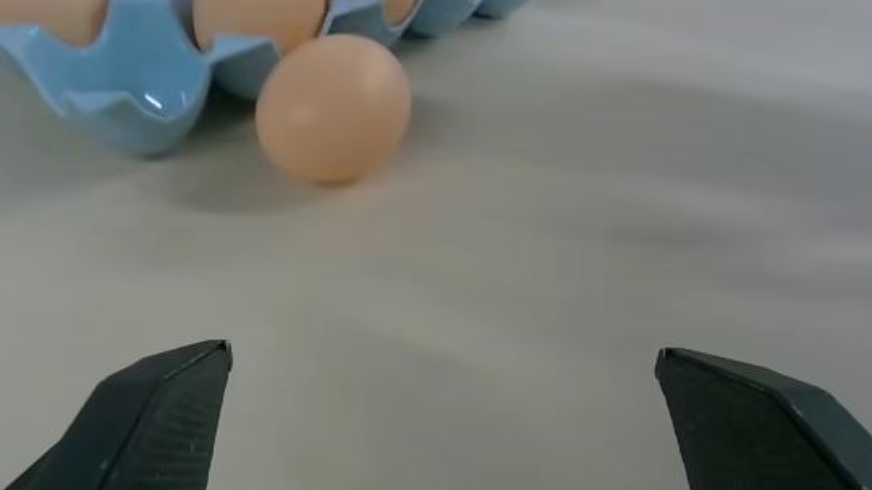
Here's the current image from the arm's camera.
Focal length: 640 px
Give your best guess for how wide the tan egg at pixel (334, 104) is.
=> ~3.9 cm
